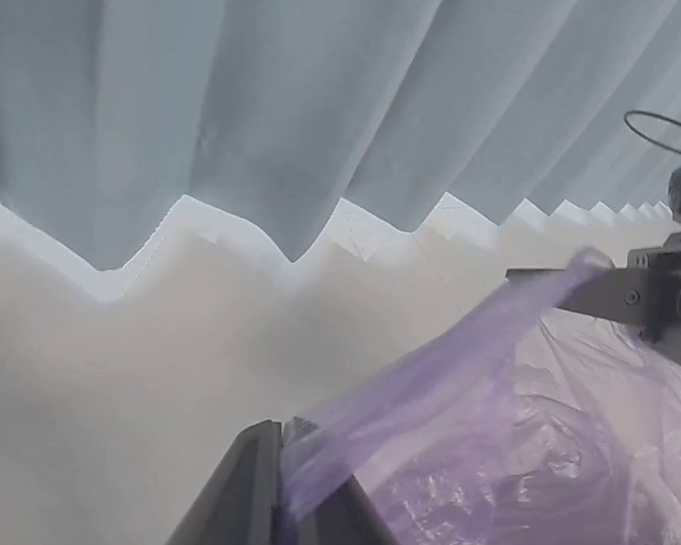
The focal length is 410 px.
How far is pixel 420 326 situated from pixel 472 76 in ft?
0.952

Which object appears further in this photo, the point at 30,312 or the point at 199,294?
the point at 199,294

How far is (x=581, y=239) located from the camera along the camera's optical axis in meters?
0.819

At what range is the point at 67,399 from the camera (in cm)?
28.2

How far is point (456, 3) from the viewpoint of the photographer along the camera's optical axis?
1.059ft

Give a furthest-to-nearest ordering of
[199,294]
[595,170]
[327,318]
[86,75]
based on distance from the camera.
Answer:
1. [595,170]
2. [327,318]
3. [199,294]
4. [86,75]

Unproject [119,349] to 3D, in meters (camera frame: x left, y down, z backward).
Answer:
(0.192, 0.073, -0.326)

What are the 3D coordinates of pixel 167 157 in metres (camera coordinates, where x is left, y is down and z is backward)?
(0.147, -0.098, -0.317)

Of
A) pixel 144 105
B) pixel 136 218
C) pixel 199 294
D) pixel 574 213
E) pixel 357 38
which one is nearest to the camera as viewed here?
pixel 144 105

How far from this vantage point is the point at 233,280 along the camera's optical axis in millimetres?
421

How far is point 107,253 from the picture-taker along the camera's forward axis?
0.320 metres

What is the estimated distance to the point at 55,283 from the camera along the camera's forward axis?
0.327m

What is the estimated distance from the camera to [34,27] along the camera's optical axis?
17.6 cm

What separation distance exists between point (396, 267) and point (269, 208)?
213 millimetres

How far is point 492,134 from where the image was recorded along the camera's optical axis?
1.752 ft

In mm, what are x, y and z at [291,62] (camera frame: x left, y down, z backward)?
(36, -165, -293)

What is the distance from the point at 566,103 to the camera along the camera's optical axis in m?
0.486

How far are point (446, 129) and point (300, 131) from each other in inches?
6.75

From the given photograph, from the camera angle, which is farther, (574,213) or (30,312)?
(574,213)

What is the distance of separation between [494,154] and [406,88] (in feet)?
0.730

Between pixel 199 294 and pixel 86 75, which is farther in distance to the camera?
pixel 199 294

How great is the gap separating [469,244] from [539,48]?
1.118ft

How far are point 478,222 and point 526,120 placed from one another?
0.681ft
